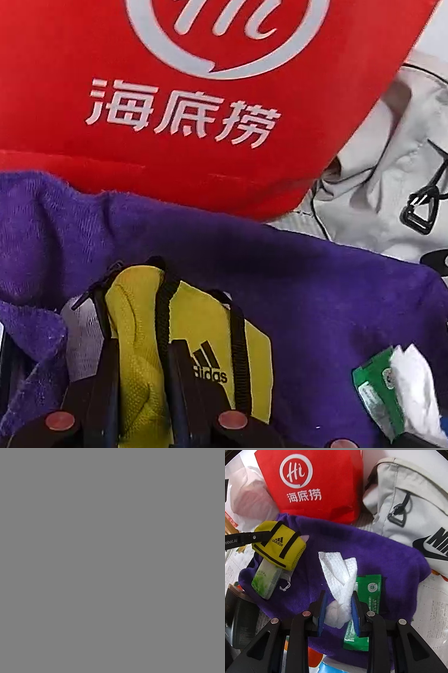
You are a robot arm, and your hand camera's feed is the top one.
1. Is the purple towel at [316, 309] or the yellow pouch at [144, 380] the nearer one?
yellow pouch
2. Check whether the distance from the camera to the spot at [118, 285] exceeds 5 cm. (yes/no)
yes
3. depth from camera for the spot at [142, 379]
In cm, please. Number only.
9.6
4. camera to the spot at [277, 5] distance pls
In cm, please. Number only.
13.4
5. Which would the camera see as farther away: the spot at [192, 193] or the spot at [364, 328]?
spot at [364, 328]
